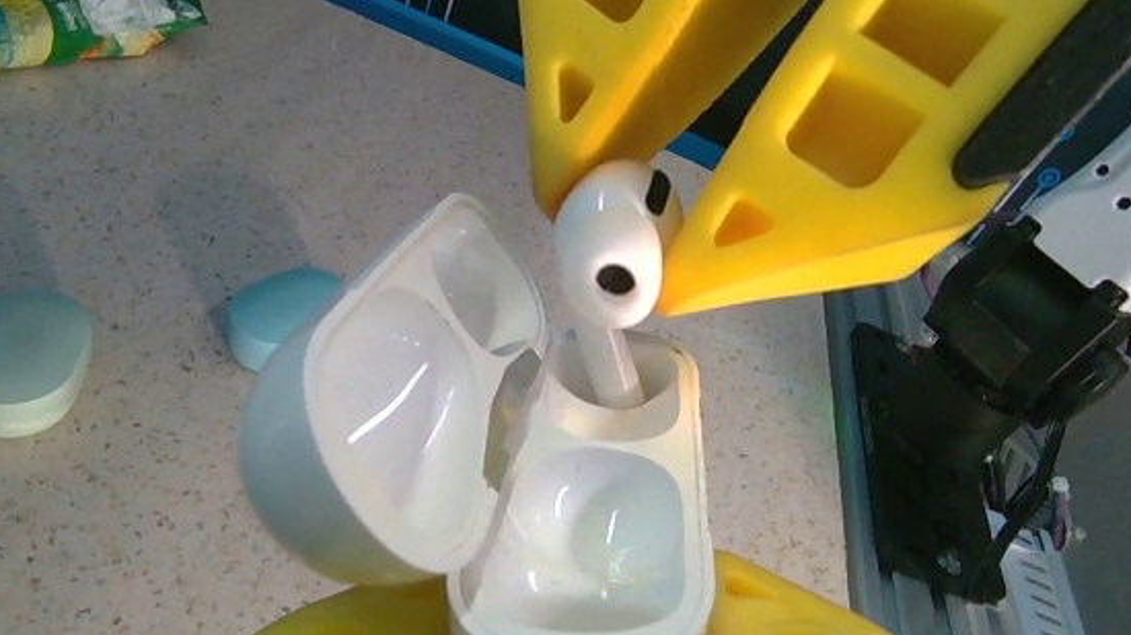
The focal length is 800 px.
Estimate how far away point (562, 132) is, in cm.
9.1
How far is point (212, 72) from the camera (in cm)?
51.3
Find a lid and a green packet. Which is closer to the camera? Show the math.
Lid: at (369, 409), depth ≈ 6.4 cm
Green packet: at (3, 5), depth ≈ 43.7 cm
Comparison: 6.4 < 43.7
Closer: lid
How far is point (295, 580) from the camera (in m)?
0.29
